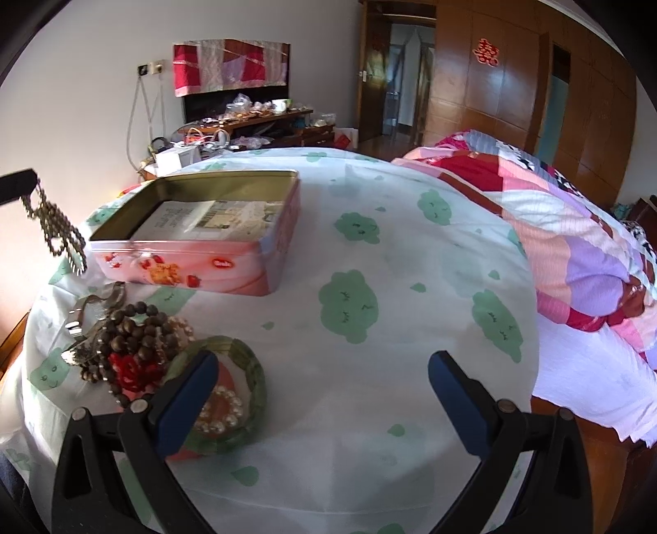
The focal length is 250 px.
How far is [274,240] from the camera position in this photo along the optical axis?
0.567ft

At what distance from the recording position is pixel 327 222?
0.268m

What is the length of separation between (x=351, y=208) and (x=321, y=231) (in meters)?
0.062

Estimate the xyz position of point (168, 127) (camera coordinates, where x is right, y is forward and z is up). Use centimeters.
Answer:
(-92.8, 112.3, 92.9)

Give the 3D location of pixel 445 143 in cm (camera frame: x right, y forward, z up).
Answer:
(63.8, 103.7, 69.8)

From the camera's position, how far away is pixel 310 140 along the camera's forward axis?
66.86 inches

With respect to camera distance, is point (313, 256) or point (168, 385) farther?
point (313, 256)

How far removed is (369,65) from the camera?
2318 millimetres

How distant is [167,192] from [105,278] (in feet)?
0.496

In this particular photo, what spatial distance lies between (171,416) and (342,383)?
9.5 cm

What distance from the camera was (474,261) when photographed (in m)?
0.218

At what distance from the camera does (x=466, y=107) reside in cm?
194.5

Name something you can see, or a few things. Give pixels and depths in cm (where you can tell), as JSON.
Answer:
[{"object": "cloud-print cloth", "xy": [370, 230], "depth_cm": 25.7}, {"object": "silver bead chain", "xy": [52, 230]}]

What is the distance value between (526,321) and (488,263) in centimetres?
7.6

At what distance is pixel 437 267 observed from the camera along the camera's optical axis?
0.699ft

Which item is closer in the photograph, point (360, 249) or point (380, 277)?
point (380, 277)

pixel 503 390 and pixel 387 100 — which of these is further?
pixel 387 100

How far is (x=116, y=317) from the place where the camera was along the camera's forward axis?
0.116 meters
